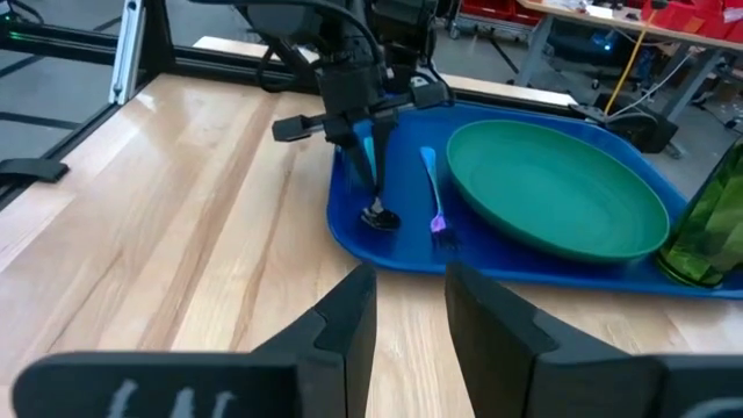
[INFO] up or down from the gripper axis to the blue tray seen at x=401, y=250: down
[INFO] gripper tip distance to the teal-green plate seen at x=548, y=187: 408mm
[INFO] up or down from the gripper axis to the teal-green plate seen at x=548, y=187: down
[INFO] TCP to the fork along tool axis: 248mm
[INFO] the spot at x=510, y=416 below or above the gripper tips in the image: below
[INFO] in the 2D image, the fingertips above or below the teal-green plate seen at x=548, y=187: below
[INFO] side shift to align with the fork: 59mm right
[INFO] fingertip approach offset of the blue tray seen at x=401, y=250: 216mm
